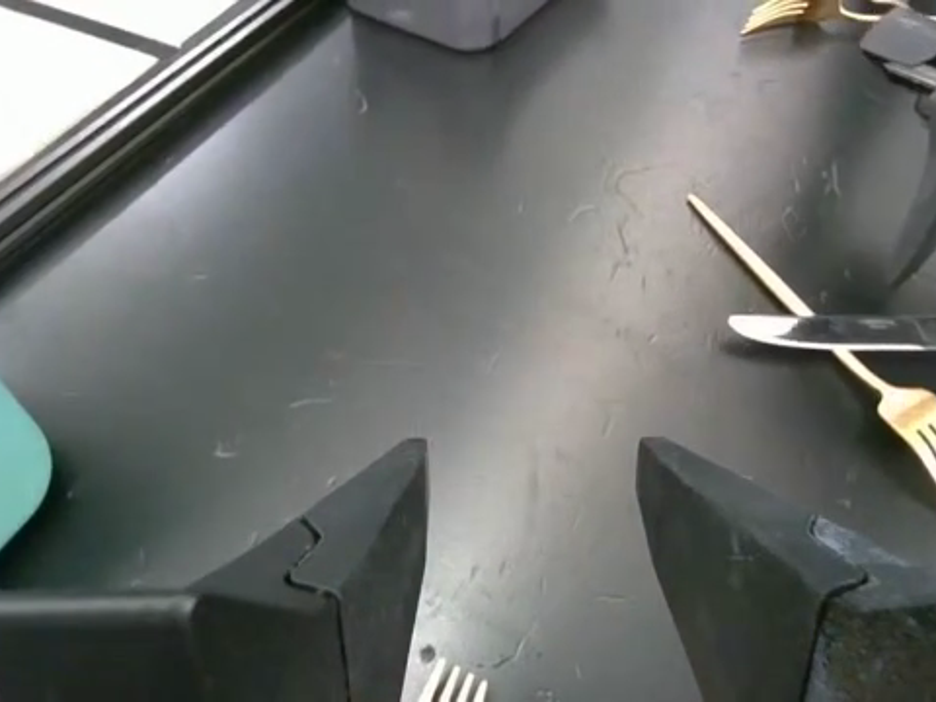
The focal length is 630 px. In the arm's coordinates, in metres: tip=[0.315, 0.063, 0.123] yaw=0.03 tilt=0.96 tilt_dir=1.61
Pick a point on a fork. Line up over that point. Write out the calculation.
Fork: at (913, 410)
Going straight down, the gripper lands at: (510, 631)
Error right in the picture: about 0.157 m
Error up in the picture: about 0.075 m
Picture right, in the arm's axes = (cos(yaw), sin(yaw)) = (cos(0.03), sin(0.03)) = (1.000, 0.030)
Picture up, in the arm's axes = (-sin(yaw), cos(yaw)) = (-0.030, 1.000)
Move = error right * picture right + error up * picture up = 0.157 * (1.000, 0.030) + 0.075 * (-0.030, 1.000) = (0.155, 0.080) m
Target = tip + move = (0.315, 0.063) + (0.155, 0.080) = (0.470, 0.143) m
Distance to move = sqrt(0.155^2 + 0.080^2) = 0.174 m
Lined up before moving (within 0.02 m)? 0.174 >= 0.02, so no
